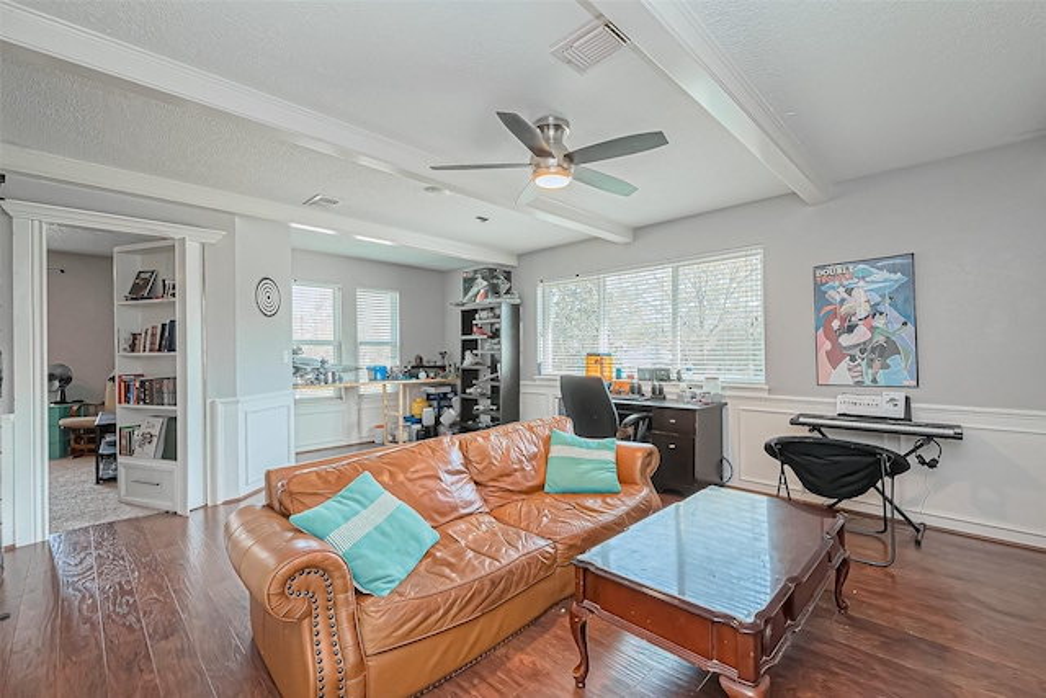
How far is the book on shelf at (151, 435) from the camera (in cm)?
407.8
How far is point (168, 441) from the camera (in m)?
4.062
